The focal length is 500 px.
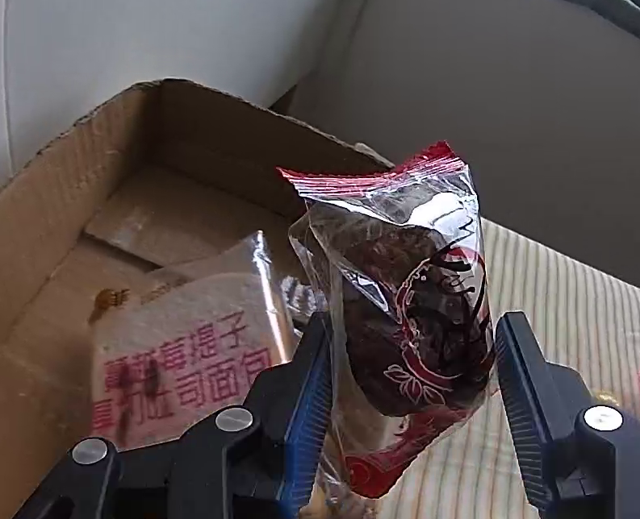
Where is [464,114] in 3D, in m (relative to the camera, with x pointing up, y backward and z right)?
(0.230, -0.737, 0.225)

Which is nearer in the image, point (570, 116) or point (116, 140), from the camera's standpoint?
point (116, 140)

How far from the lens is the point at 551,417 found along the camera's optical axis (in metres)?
0.074

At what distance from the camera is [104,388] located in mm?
165

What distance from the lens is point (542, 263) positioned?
1.167ft

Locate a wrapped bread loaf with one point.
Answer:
(177,370)

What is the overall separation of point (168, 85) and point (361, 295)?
0.731 ft

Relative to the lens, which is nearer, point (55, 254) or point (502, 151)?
point (55, 254)

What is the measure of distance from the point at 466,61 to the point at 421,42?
76 mm

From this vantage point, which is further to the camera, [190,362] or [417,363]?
[190,362]

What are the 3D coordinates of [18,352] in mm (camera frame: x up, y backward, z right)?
(-45, -193, -139)

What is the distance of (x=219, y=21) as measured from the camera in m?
0.385

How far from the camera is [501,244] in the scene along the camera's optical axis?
0.359 meters

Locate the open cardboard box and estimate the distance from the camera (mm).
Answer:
[24,227], 197 mm

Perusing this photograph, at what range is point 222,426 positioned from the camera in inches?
3.22

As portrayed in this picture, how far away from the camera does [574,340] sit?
0.308 meters

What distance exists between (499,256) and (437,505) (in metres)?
0.200

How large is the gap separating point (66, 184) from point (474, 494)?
9.77 inches

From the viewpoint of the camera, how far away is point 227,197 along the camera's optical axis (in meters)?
0.303
